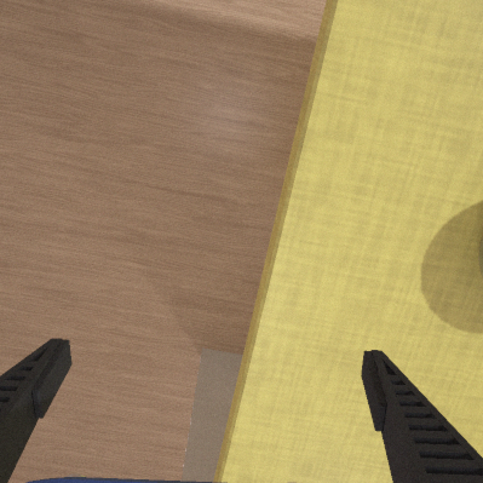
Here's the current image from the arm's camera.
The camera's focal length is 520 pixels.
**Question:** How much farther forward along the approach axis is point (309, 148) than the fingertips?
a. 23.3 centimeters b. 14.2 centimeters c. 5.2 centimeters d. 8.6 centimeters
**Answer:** b

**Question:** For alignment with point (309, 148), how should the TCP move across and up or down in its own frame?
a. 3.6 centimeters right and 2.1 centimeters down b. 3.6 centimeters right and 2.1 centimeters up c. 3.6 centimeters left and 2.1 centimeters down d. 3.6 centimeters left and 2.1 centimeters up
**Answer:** b

